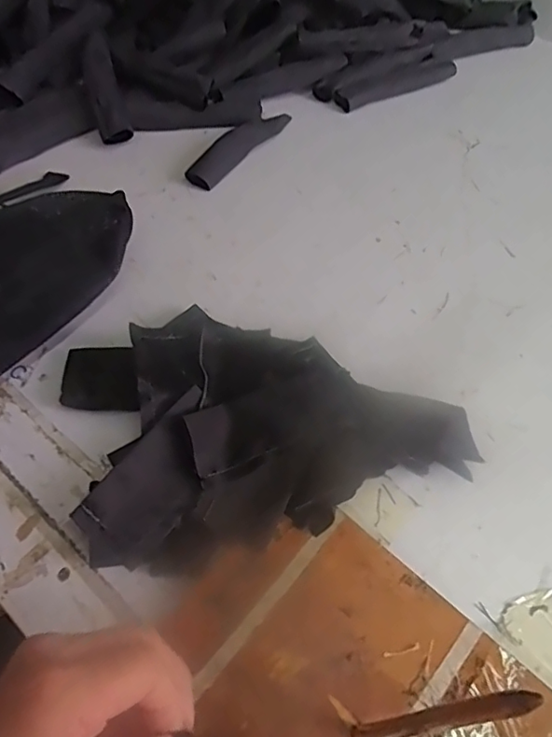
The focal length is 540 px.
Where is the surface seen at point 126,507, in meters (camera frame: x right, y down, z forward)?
(-0.096, 0.089, 0.348)

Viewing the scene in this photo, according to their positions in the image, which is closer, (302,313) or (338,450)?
(338,450)

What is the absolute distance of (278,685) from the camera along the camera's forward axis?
30.5 centimetres

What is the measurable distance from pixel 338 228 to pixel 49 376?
0.294 m

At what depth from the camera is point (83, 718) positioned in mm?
187

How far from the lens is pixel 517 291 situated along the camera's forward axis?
481 millimetres

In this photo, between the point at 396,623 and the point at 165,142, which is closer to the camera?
the point at 396,623

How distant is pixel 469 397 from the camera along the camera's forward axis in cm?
41.8

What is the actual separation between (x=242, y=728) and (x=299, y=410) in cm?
19.0

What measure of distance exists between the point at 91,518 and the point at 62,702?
0.531ft

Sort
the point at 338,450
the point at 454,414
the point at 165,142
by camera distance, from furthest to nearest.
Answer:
the point at 165,142 → the point at 454,414 → the point at 338,450

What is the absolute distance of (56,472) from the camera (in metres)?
0.385

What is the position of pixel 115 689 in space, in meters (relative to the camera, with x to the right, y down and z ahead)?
(-0.059, 0.117, 0.199)

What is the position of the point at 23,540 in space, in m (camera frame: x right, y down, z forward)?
(-0.167, 0.114, 0.360)

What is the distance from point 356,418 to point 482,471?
98 mm

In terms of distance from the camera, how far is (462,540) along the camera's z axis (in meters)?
0.363

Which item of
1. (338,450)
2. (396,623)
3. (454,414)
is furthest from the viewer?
(454,414)

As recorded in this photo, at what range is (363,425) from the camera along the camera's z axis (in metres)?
0.375

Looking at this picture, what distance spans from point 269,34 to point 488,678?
0.661 m

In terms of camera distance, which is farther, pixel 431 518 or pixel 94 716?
pixel 431 518

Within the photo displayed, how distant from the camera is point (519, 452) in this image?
0.395 meters

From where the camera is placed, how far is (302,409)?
1.257ft

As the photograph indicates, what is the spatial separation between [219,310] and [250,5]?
434 millimetres
